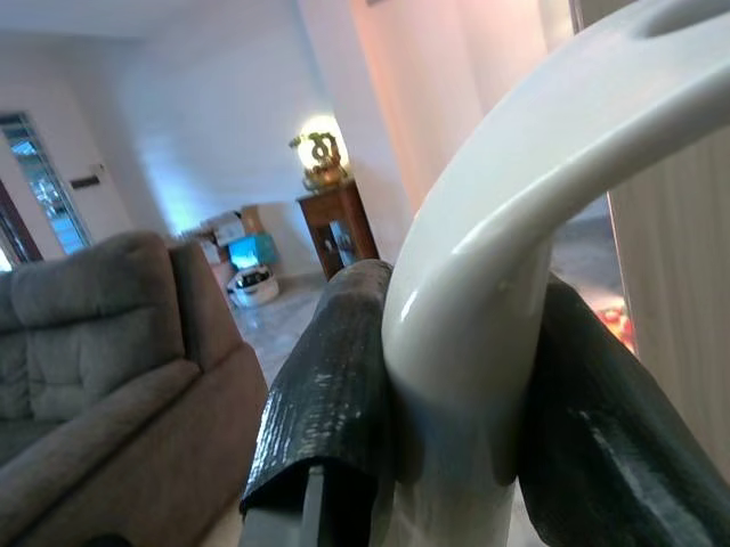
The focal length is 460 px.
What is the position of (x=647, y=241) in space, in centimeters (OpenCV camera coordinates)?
(50.0, -4.3, 81.7)

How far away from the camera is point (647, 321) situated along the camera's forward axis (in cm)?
87.3

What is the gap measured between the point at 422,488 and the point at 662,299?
3.100 feet

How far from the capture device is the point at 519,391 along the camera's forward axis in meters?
0.060

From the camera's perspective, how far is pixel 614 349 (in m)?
0.060

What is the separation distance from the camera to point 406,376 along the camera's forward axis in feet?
0.192

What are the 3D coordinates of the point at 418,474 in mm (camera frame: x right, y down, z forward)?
(8, 31, 67)

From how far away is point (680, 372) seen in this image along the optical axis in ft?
2.912

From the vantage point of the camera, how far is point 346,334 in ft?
0.204

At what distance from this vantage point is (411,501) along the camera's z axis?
0.071 metres

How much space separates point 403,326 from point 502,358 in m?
0.013

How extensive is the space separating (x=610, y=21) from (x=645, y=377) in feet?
0.162

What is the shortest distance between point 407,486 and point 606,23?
7.3cm

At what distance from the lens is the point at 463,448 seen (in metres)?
0.063

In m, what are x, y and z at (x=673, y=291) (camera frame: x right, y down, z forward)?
(0.557, 0.047, 0.833)

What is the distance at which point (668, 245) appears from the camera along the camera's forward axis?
2.649ft
